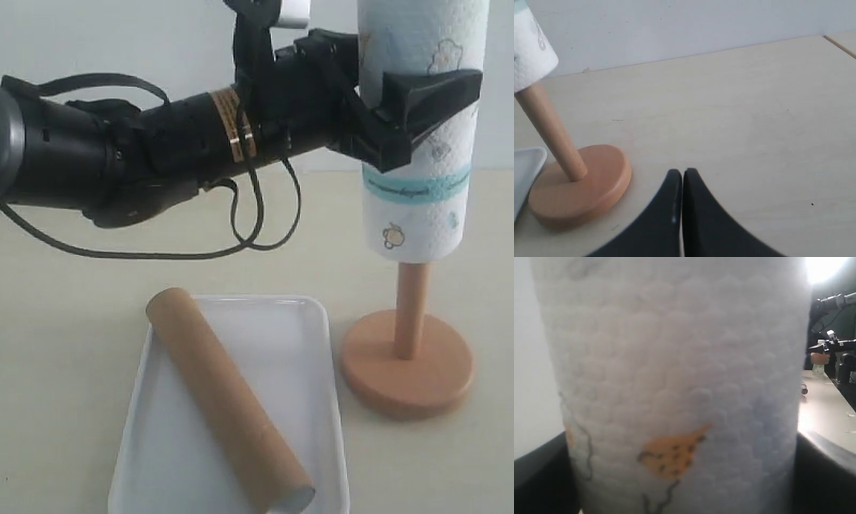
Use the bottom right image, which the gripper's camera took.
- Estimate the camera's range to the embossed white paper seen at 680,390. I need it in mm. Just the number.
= 59
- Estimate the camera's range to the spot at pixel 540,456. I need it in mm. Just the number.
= 76
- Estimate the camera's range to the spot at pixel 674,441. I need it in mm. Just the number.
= 62
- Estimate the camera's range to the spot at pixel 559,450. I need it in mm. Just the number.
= 78
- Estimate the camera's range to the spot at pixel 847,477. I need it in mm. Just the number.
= 66
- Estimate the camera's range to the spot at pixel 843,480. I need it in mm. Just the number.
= 67
